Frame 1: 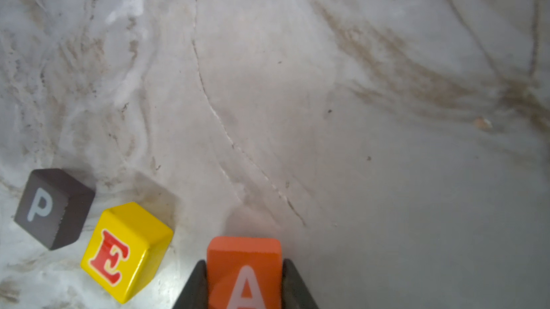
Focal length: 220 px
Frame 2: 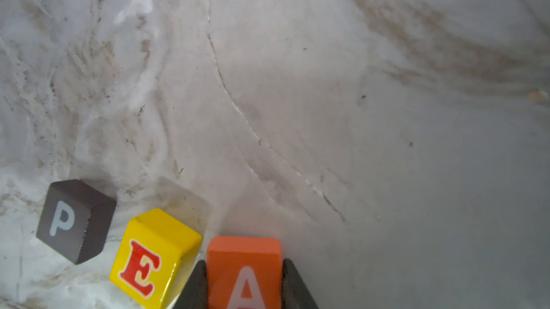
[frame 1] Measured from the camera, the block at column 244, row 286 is 8.4 cm away.
